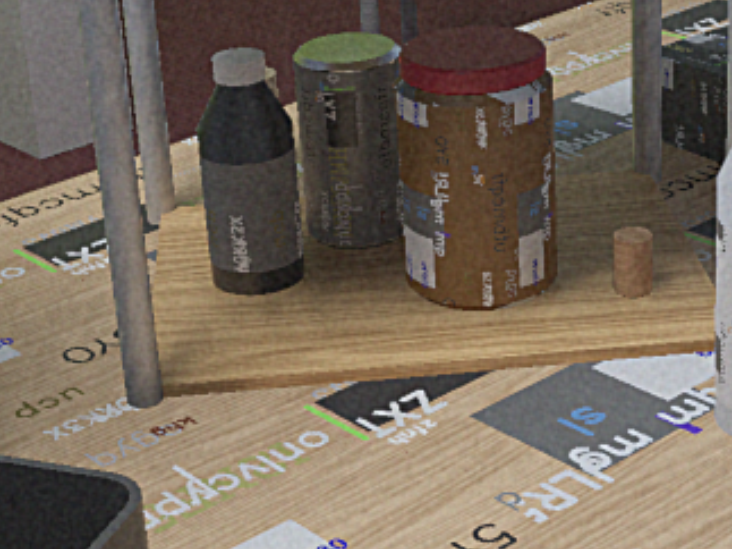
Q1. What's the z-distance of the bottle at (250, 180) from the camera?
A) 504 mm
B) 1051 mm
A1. B) 1051 mm

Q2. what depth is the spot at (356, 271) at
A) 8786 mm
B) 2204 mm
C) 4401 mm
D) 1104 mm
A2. D) 1104 mm

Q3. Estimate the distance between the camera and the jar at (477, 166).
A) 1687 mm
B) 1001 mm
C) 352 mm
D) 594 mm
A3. B) 1001 mm

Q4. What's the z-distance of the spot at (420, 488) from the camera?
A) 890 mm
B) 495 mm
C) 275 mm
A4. A) 890 mm

